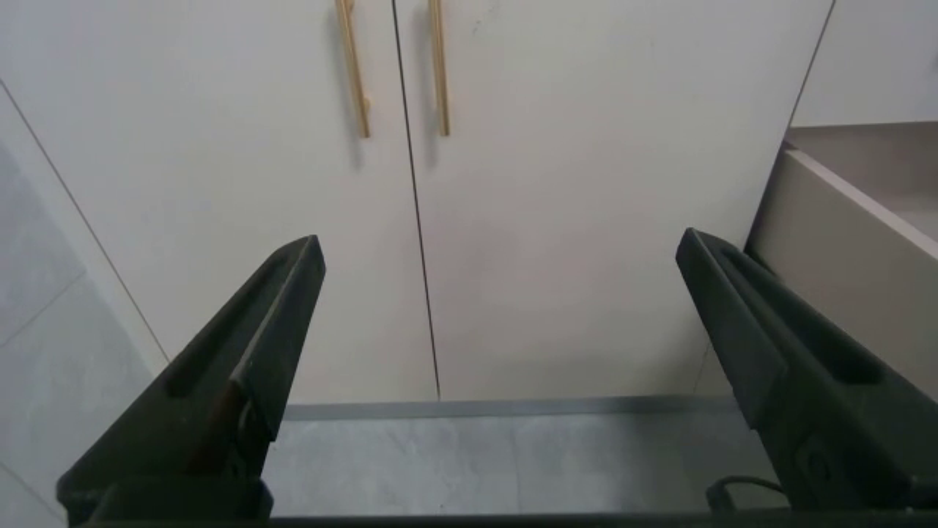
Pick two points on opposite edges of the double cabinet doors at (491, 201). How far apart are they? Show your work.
Real span ≈ 78.4 cm
Endpoints: (75, 201), (756, 201)
Span in pixels = 756 - 75 = 681 px
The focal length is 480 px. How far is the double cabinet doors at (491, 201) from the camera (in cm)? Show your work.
Distance = focal length · real span / span in pixels = 480 · 78.4 / 681 = 55.3 cm
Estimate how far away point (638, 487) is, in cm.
74.4
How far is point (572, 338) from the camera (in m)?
0.677
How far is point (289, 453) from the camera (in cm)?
79.9
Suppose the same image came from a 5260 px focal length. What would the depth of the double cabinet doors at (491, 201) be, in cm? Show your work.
Distance = focal length · real span / span in pixels = 5260 · 78.4 / 681 = 605.6 cm
